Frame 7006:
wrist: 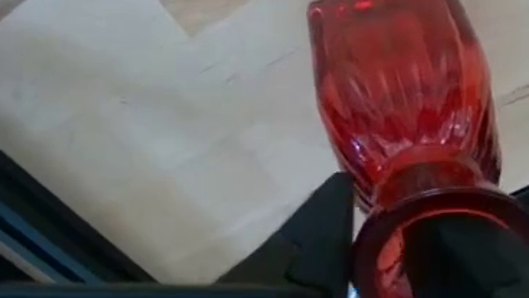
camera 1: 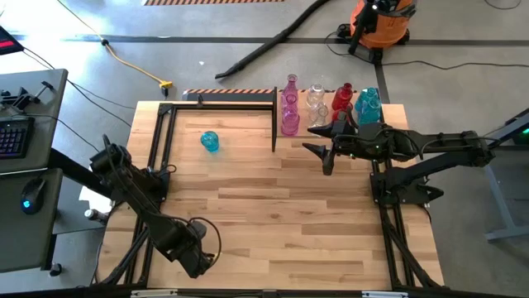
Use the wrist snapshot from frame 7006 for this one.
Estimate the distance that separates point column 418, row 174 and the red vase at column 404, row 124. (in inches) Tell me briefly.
Estimated: 0.8 inches.
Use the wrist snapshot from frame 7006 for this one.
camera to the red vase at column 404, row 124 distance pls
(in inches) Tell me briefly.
Approximately 4.1 inches.
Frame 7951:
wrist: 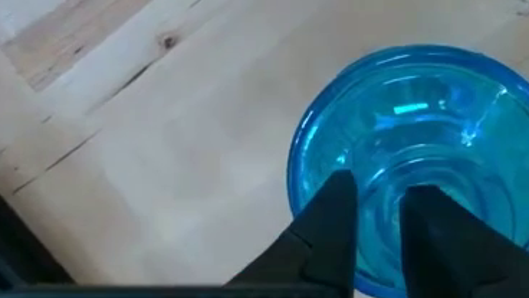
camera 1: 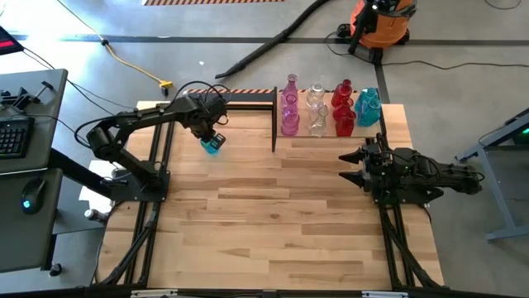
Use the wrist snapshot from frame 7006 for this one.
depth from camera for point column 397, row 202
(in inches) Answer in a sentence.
I'd estimate 3.2 inches.
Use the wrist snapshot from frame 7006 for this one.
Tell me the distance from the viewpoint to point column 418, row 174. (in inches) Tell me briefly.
Somewhere near 3.4 inches.
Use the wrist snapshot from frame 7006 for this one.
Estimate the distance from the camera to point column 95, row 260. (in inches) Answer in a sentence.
The camera is 9.7 inches from point column 95, row 260.
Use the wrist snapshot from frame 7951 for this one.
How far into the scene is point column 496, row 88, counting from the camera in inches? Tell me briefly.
Somewhere near 3.9 inches.
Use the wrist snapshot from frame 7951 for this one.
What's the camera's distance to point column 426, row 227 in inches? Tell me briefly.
Close to 3.0 inches.
